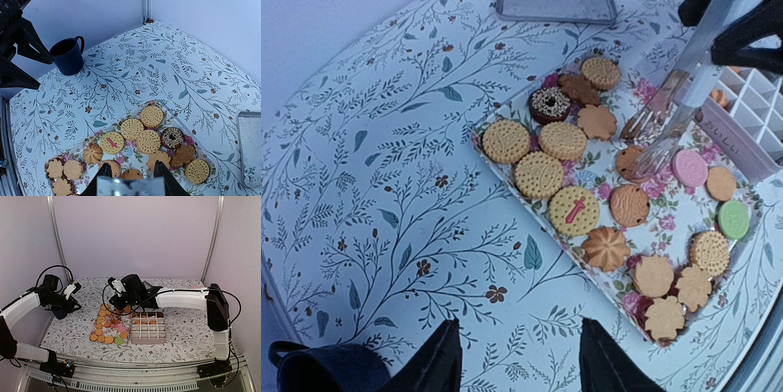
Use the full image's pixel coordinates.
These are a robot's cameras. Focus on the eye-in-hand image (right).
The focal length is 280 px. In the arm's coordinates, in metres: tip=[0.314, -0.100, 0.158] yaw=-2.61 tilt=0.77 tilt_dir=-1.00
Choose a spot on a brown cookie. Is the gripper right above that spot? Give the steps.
Brown cookie: pixel (629, 163)
Going straight down, the gripper lands at: (527, 303)
Error right in the picture ≈ 0.106 m
Error up in the picture ≈ 0.133 m
Picture right, in the arm's axes = (cos(yaw), sin(yaw)) = (cos(-2.61), sin(-2.61)) = (-0.862, -0.507)
Picture up, in the arm's axes = (-sin(yaw), cos(yaw)) = (0.507, -0.862)
Move = error right · picture right + error up · picture up = 0.106 · (-0.862, -0.507) + 0.133 · (0.507, -0.862) = (-0.024, -0.168) m
Goal = tip + move = (0.314, -0.100) + (-0.024, -0.168) = (0.290, -0.268) m
Length of the move = √((-0.024)² + (-0.168)²) = 0.170 m
Lined up (within 0.02 m)? 0.170 ≥ 0.02, so no
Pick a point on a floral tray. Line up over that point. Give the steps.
Floral tray: pixel (499, 167)
Going straight down, the gripper lands at: (527, 303)
Error right in the picture ≈ -0.027 m
Error up in the picture ≈ 0.132 m
Picture right, in the arm's axes = (cos(yaw), sin(yaw)) = (cos(-2.61), sin(-2.61)) = (-0.862, -0.507)
Picture up, in the arm's axes = (-sin(yaw), cos(yaw)) = (0.507, -0.862)
Move = error right · picture right + error up · picture up = -0.027 · (-0.862, -0.507) + 0.132 · (0.507, -0.862) = (0.090, -0.100) m
Goal = tip + move = (0.314, -0.100) + (0.090, -0.100) = (0.404, -0.200) m
Length of the move = √(0.090² + (-0.100)²) = 0.135 m
Lined up already (within 0.02 m)? 0.135 ≥ 0.02, so no
